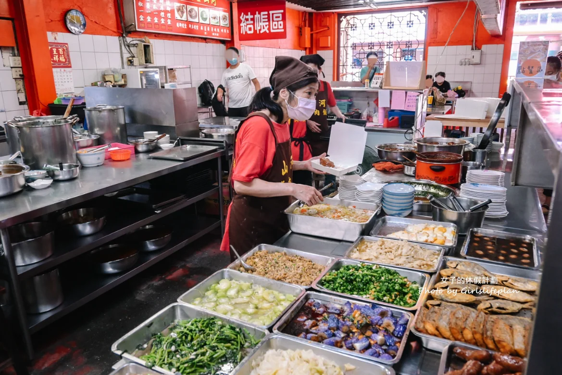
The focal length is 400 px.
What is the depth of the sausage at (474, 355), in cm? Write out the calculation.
Edges: (453, 352), (491, 357)
Physical size across the line of sight ≈ 11.2 cm
Size in pixels = √((491 - 453)² + (357 - 352)²) = 38 px
Depth = focal length × physical size / size in pixels = 400 × 11.2 / 38 = 117.9 cm
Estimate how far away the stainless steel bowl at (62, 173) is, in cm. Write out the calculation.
Edges: (43, 168), (80, 168)
Physical size across the line of sight ≈ 29.6 cm
Size in pixels = 80 - 43 = 37 px
Depth = focal length × physical size / size in pixels = 400 × 29.6 / 37 = 320.0 cm
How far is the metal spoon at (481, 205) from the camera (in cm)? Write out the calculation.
Edges: (468, 211), (491, 200)
Physical size across the line of sight ≈ 14.2 cm
Size in pixels = √((491 - 468)² + (211 - 200)²) = 25 px
Depth = focal length × physical size / size in pixels = 400 × 14.2 / 25 = 227.2 cm
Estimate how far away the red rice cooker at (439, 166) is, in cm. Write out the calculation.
Edges: (415, 168), (461, 168)
Physical size across the line of sight ≈ 33.1 cm
Size in pixels = 461 - 415 = 46 px
Depth = focal length × physical size / size in pixels = 400 × 33.1 / 46 = 287.8 cm
